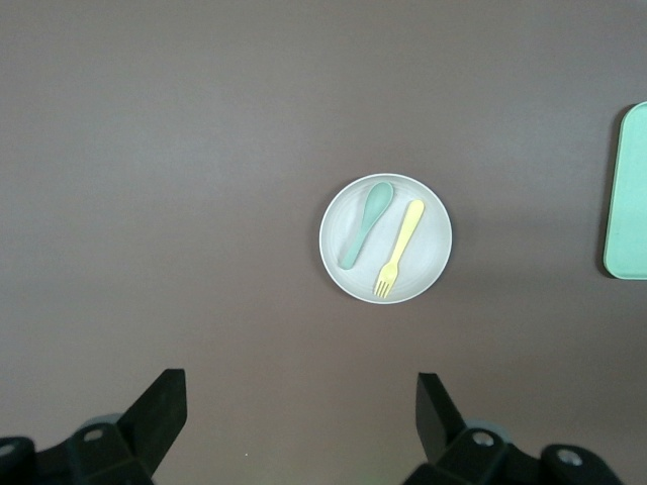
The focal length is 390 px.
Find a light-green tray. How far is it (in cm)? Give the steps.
Location: (625, 250)
Opposite edges: (625, 115), (625, 278)
Size in pixels = 278 - 115 = 163 px
True size ~ 24.7 cm
Distance from the camera = focal length * true size / size in pixels = 390 * 24.7 / 163 = 59.1 cm
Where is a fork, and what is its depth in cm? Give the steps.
Location: (387, 275)
Opposite edges: (378, 296), (420, 200)
Size in pixels = sqrt((420 - 378)**2 + (296 - 200)**2) = 105 px
True size ~ 16.2 cm
Distance from the camera = focal length * true size / size in pixels = 390 * 16.2 / 105 = 60.2 cm
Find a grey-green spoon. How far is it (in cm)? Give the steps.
Location: (380, 196)
Opposite edges: (352, 265), (385, 182)
Size in pixels = sqrt((385 - 352)**2 + (265 - 182)**2) = 89 px
True size ~ 13.7 cm
Distance from the camera = focal length * true size / size in pixels = 390 * 13.7 / 89 = 60.0 cm
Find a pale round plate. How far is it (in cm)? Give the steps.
Location: (426, 257)
Opposite edges: (319, 238), (451, 238)
Size in pixels = 451 - 319 = 132 px
True size ~ 20.0 cm
Distance from the camera = focal length * true size / size in pixels = 390 * 20.0 / 132 = 59.1 cm
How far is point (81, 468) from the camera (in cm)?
9.2
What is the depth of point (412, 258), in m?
0.614
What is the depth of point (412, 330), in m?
0.637
